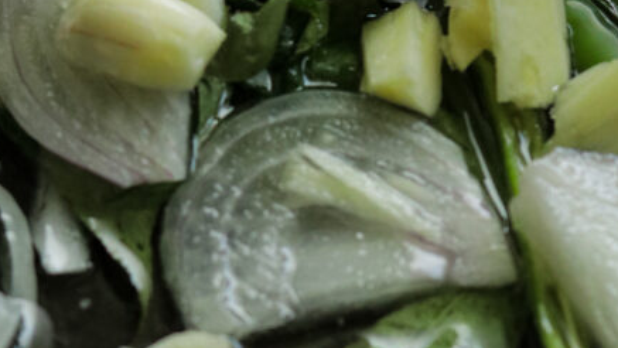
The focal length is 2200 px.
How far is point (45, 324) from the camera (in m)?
0.282
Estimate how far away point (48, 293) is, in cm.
28.4
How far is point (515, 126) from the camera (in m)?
0.292
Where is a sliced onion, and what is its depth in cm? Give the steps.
Pixel: (323, 246)
Edge pixels: (164, 238), (485, 200)
Span in the image = √((485 − 164)² + (238 − 200)²) = 323 px
Actual span ≈ 4.1 cm
Distance from the camera = focal length × actual span / span in the image = 2200 × 4.1 / 323 = 27.9 cm
